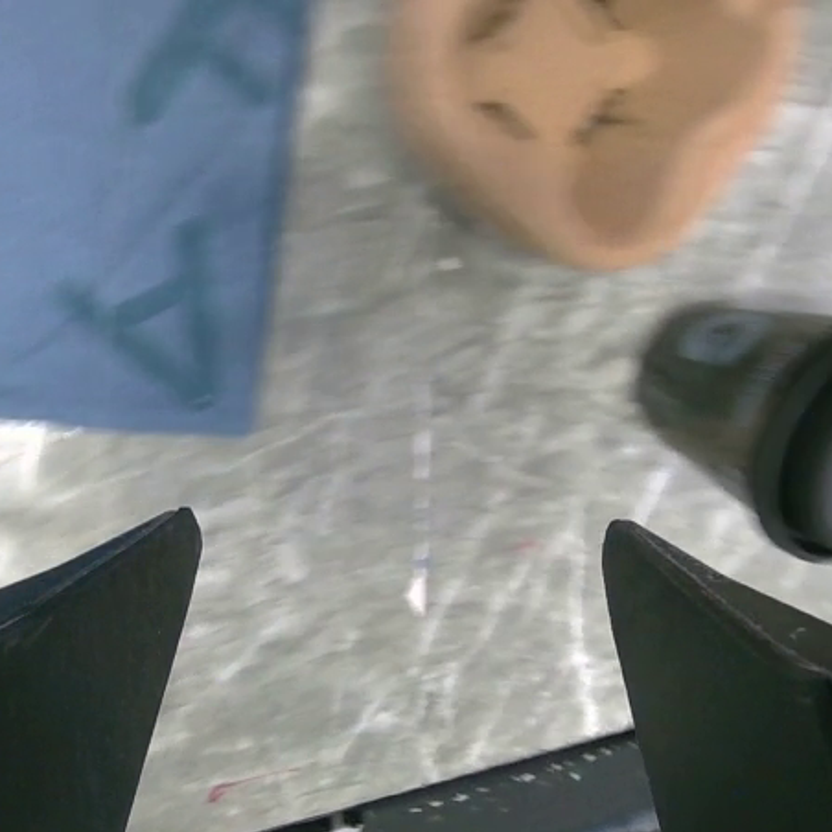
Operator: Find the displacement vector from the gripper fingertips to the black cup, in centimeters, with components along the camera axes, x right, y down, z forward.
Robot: (13.0, -2.5, 7.1)
